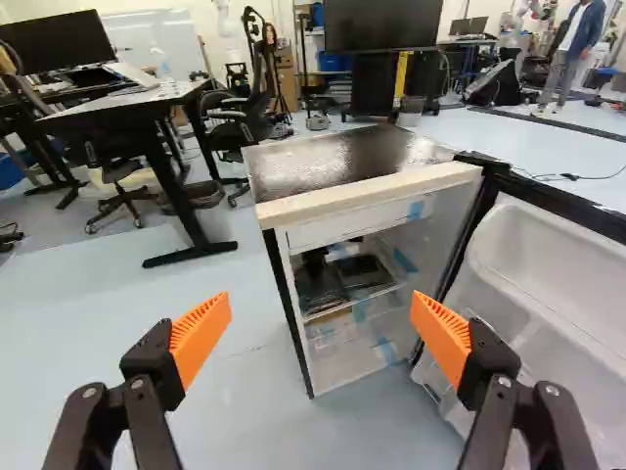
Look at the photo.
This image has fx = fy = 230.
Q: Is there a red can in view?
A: no
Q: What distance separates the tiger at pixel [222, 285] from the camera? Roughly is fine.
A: not in view
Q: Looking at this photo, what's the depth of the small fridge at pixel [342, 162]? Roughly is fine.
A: 50 centimeters
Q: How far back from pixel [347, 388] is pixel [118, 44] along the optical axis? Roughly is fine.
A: 201 centimeters
